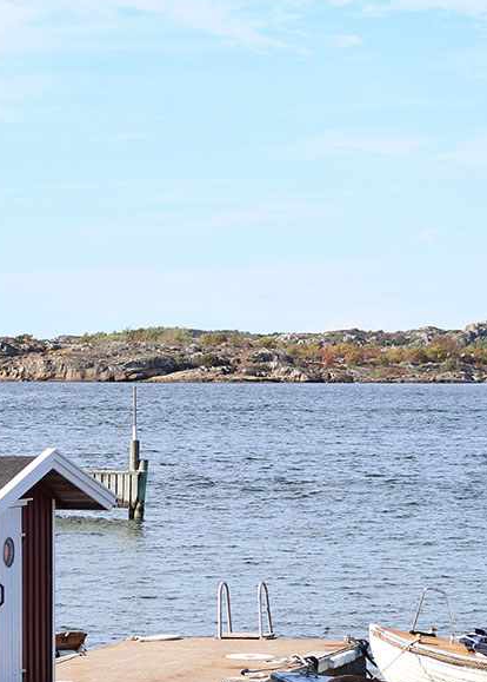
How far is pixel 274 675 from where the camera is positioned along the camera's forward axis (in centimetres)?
1665

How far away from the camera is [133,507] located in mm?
47588

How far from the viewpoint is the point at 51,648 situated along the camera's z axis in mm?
16502

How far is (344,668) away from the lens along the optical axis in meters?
20.1

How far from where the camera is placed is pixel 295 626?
2740 cm

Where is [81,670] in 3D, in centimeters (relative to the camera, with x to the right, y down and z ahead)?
(-207, 422, 1871)

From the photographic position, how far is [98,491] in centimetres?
1661

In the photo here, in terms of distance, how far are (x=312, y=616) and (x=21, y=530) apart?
45.6 ft

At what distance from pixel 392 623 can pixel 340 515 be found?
67.3ft

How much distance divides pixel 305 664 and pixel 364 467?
53590 millimetres

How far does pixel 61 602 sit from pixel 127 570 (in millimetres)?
5197

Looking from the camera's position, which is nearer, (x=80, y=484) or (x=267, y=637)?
(x=80, y=484)

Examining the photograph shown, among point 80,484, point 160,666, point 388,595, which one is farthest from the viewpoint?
point 388,595

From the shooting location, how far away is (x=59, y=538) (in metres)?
45.6

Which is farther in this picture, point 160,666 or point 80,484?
point 160,666

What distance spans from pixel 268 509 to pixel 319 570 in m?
15.2

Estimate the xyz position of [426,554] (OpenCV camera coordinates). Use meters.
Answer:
(4.87, 5.68, 39.24)

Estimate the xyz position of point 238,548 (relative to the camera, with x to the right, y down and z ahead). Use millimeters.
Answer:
(-144, 5645, 39984)

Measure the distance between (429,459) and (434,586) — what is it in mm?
44083

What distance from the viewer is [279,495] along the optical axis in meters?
55.7

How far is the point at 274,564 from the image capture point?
3628 centimetres

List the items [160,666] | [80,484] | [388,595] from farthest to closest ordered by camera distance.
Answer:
[388,595] > [160,666] > [80,484]

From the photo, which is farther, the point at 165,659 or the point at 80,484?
the point at 165,659
